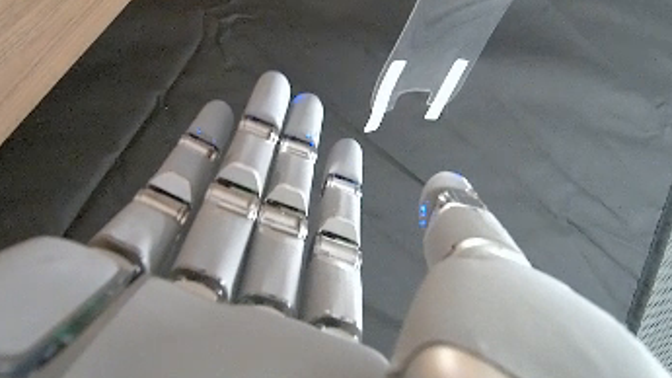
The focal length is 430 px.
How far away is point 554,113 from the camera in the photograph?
719mm

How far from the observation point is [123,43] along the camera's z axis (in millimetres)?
464

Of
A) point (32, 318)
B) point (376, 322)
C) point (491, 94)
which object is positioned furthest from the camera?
point (491, 94)

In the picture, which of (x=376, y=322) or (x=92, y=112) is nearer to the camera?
(x=92, y=112)

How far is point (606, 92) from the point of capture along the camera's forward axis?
778 mm

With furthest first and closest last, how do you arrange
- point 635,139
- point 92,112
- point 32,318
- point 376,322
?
point 635,139, point 376,322, point 92,112, point 32,318

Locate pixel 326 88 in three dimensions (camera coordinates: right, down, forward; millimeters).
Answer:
(-14, -118, 559)

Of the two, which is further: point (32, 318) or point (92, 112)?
point (92, 112)

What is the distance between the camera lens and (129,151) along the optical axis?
0.448 meters

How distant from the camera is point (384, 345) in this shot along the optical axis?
0.542 m

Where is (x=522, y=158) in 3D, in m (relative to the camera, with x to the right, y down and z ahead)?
(0.281, -0.041, 0.678)

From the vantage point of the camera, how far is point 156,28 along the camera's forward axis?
48.2 centimetres

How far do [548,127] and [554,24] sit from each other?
0.168 meters

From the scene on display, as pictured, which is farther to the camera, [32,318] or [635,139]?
[635,139]

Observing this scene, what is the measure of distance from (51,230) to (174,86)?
188 millimetres

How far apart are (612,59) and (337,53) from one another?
0.530 meters

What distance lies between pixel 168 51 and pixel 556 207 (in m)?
0.594

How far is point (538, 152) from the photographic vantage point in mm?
694

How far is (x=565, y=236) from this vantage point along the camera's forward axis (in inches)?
27.35

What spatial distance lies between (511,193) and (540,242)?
84mm

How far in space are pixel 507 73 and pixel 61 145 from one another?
0.615 m

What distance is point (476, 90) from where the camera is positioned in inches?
25.99

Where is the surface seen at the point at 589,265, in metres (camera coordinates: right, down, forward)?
(0.397, 0.114, 0.707)
